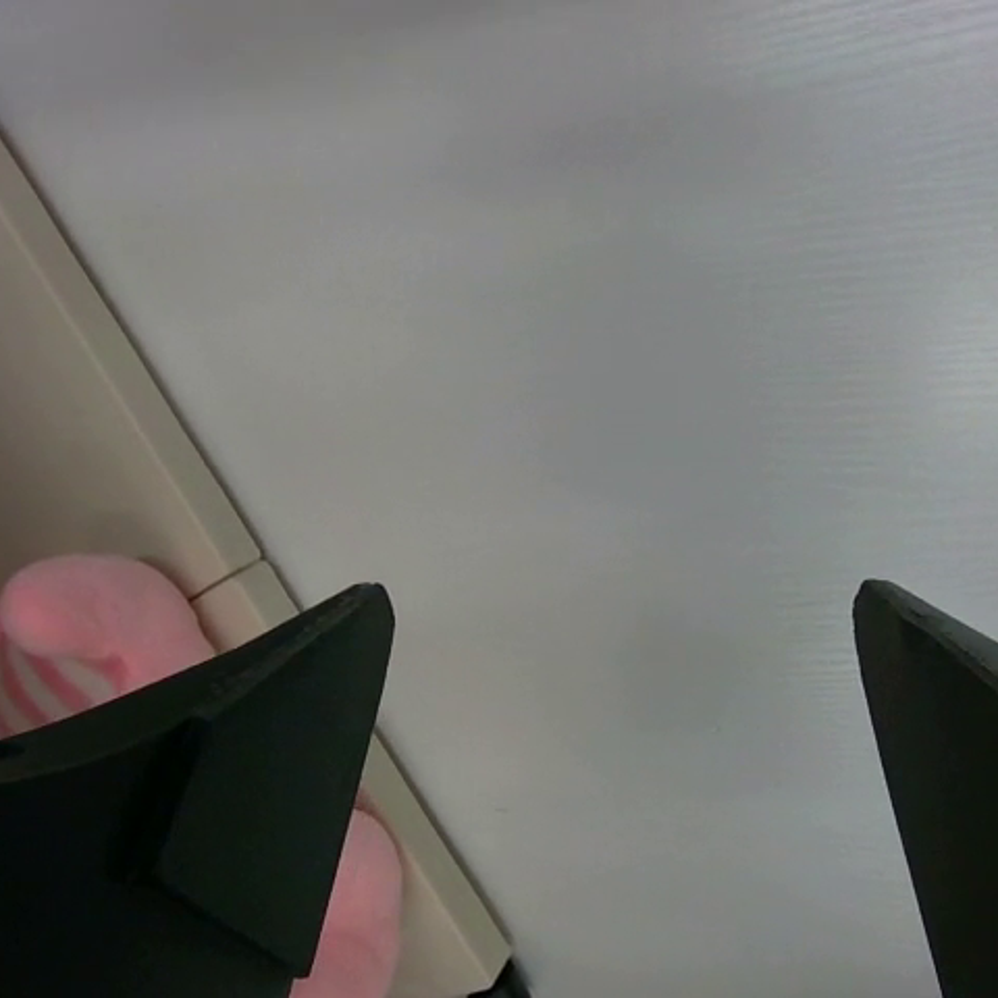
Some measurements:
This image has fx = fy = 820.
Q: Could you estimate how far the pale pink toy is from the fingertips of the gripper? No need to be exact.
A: 262 mm.
